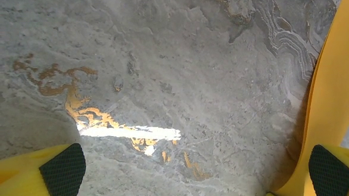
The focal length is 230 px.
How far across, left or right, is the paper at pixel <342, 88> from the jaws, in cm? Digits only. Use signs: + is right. +13
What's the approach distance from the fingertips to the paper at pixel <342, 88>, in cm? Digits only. 11
